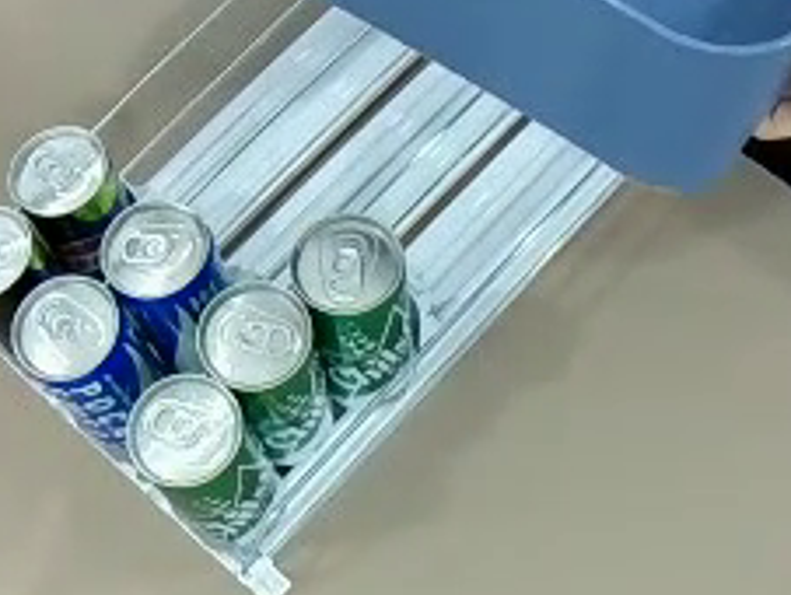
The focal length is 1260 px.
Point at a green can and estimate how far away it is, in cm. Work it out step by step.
Position in the image: (351, 271)
Opposite edges: (312, 321), (408, 290)
Size in pixels = √((408 - 312)² + (321 - 290)²) = 101 px
True size ≈ 4.6 cm
Distance from the camera = focal length × true size / size in pixels = 1260 × 4.6 / 101 = 57.4 cm
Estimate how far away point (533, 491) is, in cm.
66.5
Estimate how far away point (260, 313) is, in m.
0.554
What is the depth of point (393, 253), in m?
0.559
